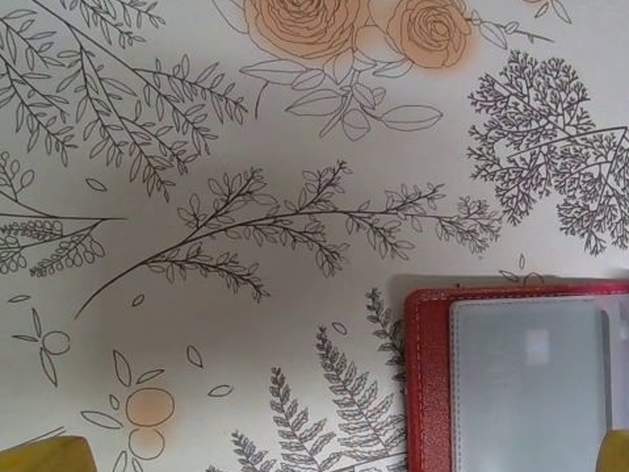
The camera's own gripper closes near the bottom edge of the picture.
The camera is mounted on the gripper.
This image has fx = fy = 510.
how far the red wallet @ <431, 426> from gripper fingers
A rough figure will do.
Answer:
0.07 metres.
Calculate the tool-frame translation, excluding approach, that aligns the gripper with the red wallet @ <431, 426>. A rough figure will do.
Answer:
0.03 metres to the right / 0.04 metres down.
